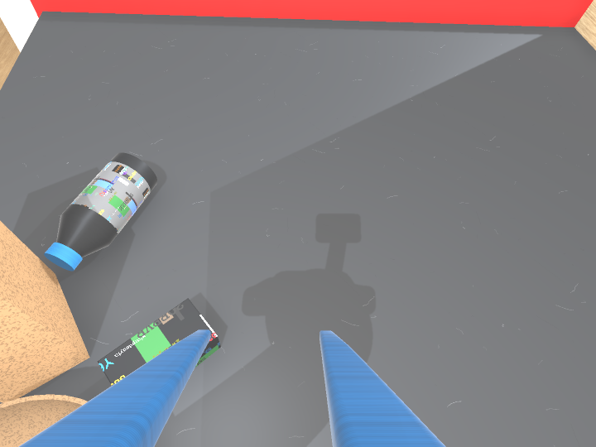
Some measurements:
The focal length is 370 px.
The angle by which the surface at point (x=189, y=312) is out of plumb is 90°.
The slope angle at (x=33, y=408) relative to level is 75°.
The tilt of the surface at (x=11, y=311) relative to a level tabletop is 90°.
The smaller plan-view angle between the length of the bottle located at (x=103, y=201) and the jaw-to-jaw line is 70°.
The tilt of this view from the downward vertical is 34°.
